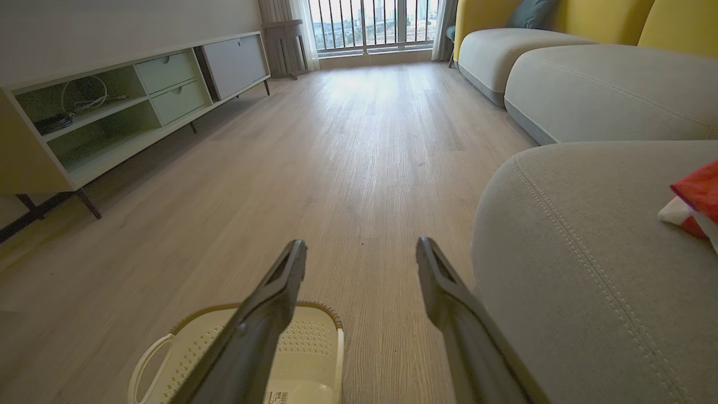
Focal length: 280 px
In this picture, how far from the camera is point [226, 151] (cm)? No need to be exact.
Roughly 158 centimetres.
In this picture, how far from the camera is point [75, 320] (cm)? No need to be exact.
Roughly 70 centimetres.
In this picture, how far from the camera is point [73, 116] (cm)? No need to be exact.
Roughly 112 centimetres.
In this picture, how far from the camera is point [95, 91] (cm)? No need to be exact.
Roughly 124 centimetres.
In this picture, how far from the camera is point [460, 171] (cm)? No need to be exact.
Roughly 111 centimetres.
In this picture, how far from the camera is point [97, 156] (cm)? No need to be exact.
Roughly 118 centimetres.
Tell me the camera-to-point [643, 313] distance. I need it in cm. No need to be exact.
Roughly 21 centimetres.
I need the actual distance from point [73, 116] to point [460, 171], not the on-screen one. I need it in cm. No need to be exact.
Roughly 162 centimetres.
